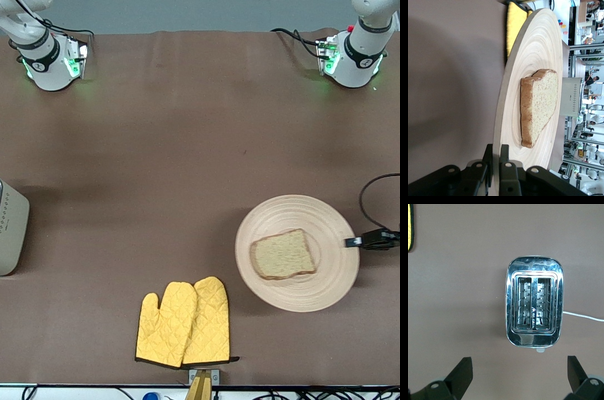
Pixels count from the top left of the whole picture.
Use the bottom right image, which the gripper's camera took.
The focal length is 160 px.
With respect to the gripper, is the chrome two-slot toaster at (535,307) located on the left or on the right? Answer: right
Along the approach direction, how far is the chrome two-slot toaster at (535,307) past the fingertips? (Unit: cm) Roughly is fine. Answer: 27 cm
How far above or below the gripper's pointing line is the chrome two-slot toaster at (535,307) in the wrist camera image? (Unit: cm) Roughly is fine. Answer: up: 1 cm
